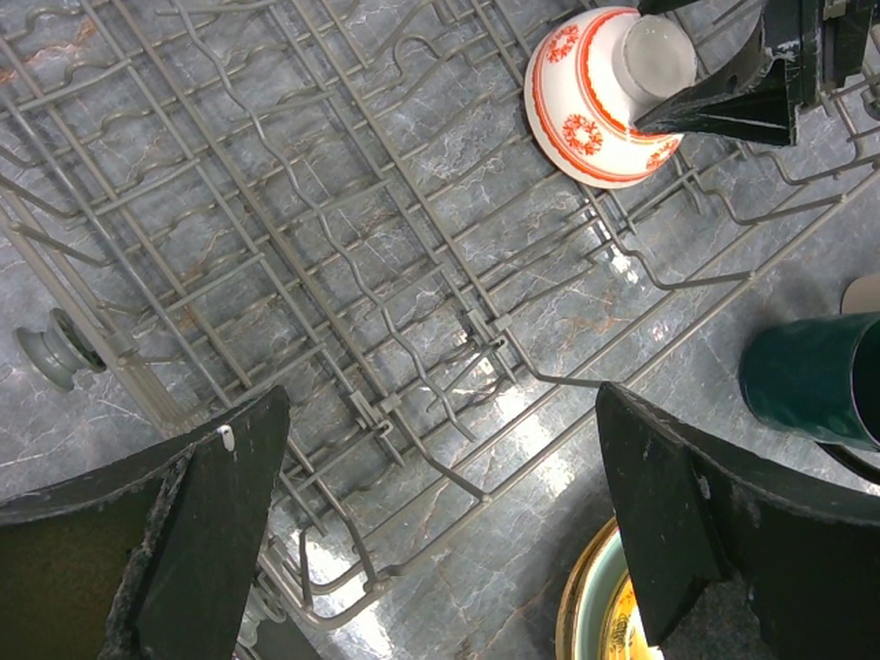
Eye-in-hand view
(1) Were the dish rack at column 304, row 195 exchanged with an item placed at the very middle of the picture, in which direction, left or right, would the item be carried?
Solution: left
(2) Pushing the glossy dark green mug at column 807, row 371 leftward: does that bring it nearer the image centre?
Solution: yes
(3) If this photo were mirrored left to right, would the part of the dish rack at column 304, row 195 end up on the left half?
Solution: no
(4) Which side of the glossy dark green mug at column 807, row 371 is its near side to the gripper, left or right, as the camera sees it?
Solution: left
